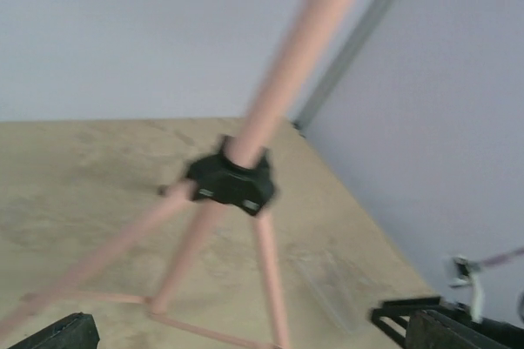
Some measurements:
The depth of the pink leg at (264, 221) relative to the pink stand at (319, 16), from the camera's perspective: farther.
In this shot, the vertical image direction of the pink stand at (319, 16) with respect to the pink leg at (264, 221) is up.
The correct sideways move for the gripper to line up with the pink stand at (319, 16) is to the right.
